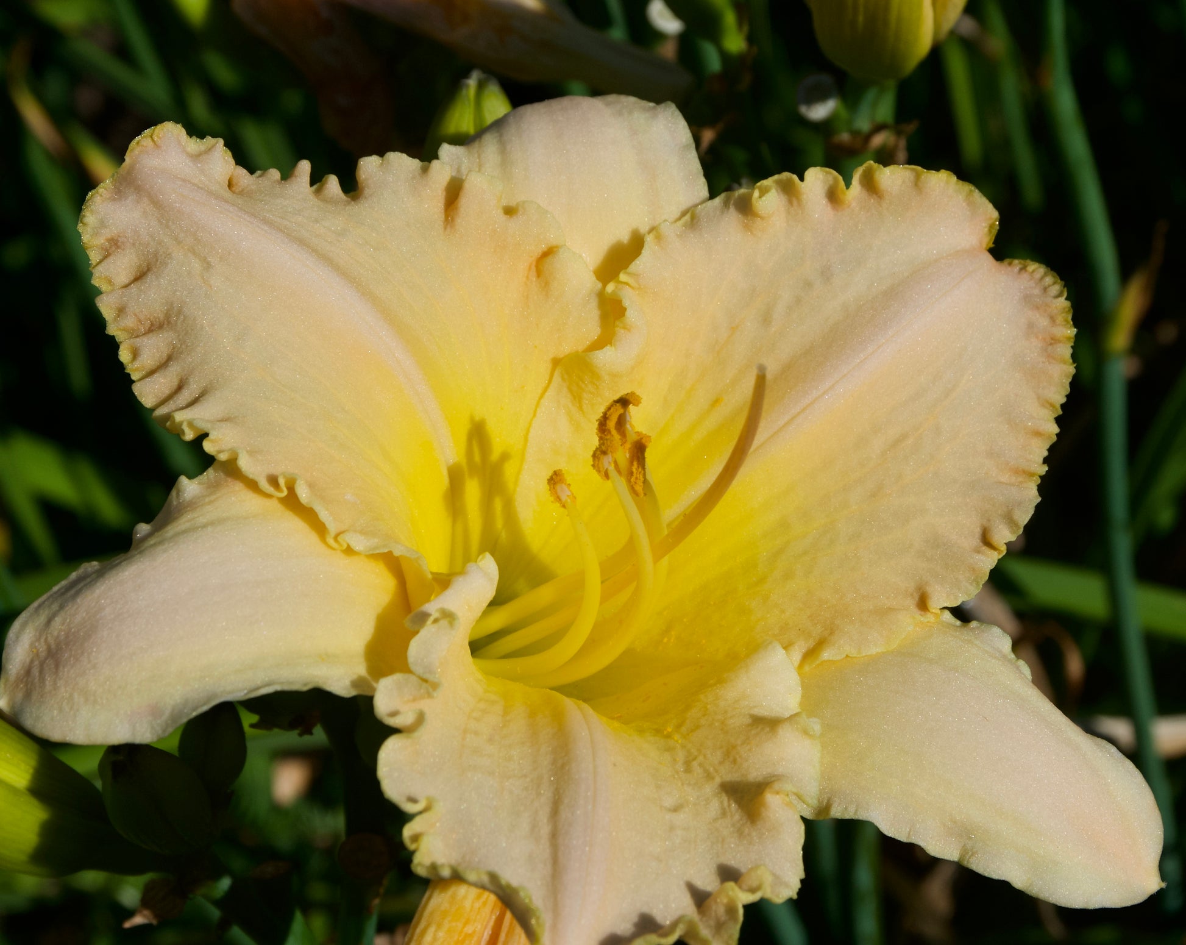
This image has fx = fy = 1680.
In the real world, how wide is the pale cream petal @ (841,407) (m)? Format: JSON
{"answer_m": 0.053}
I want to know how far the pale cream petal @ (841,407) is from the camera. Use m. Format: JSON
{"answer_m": 0.188}
